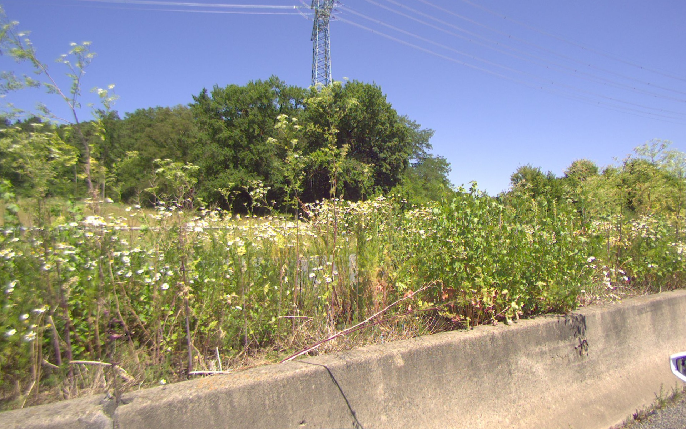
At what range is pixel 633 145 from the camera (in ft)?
15.7

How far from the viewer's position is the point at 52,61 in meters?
1.96

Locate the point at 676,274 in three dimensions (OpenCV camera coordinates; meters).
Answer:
(3.80, 0.63, 4.04)

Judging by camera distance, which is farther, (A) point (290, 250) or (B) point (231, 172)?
(B) point (231, 172)

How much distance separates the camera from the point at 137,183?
63859 mm

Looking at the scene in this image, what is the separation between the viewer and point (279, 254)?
2664 mm

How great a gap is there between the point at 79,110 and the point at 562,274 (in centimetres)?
368

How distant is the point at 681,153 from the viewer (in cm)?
453

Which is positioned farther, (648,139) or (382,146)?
(382,146)

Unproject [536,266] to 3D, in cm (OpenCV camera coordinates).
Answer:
(138, 34, 254)

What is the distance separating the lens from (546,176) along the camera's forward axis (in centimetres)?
4261

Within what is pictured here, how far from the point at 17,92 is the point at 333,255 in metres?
2.21

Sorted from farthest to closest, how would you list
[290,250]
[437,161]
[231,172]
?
[437,161] → [231,172] → [290,250]

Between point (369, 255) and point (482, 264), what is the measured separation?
92cm

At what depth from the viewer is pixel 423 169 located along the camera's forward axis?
5746 centimetres

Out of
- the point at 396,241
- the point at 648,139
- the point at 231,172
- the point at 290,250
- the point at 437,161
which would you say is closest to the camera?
the point at 290,250

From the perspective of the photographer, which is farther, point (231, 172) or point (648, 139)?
point (231, 172)

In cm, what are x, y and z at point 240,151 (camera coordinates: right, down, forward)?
(-1232, -739, 4144)

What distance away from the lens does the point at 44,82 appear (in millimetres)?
1969

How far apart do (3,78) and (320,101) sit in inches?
70.2

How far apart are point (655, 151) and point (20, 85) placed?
633cm

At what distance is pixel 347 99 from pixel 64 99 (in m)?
1.56

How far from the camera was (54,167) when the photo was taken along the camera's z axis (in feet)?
6.53
